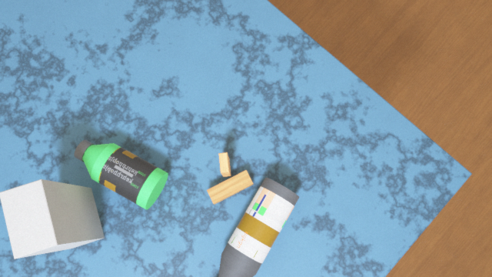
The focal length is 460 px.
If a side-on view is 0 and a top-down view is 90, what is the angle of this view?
approx. 80 degrees
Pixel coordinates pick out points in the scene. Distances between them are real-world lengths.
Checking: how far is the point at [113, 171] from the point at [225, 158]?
approx. 16 centimetres
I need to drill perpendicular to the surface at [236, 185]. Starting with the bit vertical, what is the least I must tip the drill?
approx. 0 degrees
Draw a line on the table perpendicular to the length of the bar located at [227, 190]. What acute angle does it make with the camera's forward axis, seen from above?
approx. 27 degrees
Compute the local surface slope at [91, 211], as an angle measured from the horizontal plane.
approx. 90 degrees
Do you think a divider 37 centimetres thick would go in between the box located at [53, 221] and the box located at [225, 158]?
no
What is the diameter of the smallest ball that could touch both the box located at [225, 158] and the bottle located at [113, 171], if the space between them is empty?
approx. 8 centimetres
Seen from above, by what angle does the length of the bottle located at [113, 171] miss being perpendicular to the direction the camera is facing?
approx. 29 degrees
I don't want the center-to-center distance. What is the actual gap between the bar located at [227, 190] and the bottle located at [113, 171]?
approx. 6 centimetres
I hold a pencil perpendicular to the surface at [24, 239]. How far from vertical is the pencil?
approx. 0 degrees
